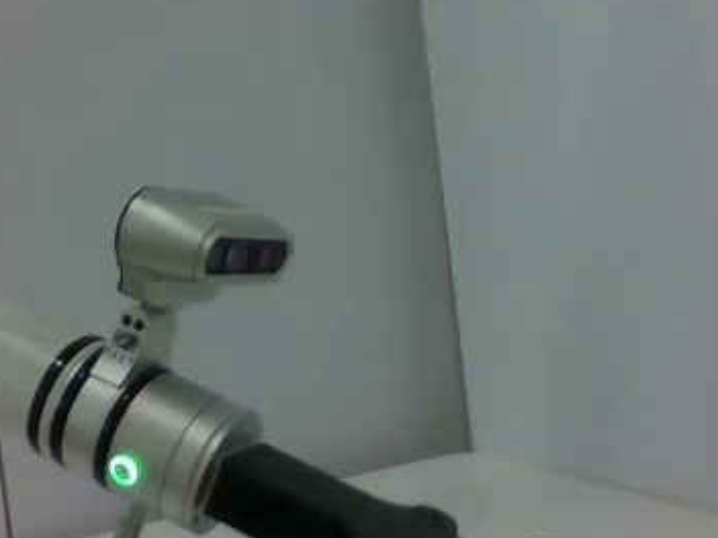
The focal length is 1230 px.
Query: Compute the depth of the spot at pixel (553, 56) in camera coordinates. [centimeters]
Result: Close to 84.0 cm.
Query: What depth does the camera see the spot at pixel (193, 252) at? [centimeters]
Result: I'd estimate 51.4 cm.
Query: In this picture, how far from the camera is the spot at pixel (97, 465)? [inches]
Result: 19.3 in.
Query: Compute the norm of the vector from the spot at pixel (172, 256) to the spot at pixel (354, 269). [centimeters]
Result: Roughly 46.4 cm in a straight line.
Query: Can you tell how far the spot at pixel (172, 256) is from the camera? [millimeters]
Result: Around 516 mm.
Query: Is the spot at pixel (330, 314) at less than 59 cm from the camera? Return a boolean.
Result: false
